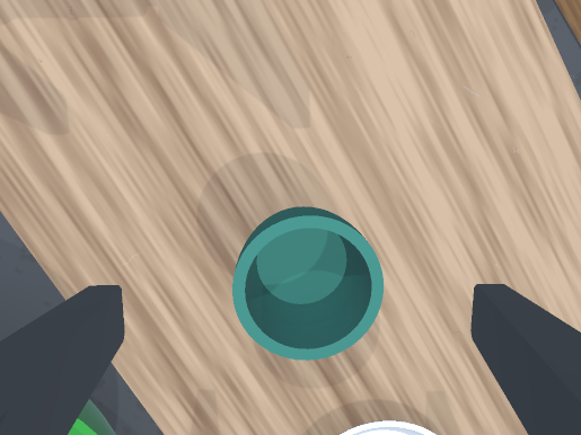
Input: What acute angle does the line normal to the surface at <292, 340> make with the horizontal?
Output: roughly 2 deg
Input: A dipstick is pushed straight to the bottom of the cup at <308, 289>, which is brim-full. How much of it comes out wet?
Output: roughly 3.6 cm
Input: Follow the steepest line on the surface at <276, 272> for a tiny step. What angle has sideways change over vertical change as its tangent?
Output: roughly 90 deg
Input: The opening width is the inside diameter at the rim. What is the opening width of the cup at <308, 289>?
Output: roughly 4.6 cm
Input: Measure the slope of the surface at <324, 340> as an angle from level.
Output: roughly 87 deg
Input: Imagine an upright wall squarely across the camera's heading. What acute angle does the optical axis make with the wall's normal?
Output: roughly 77 deg
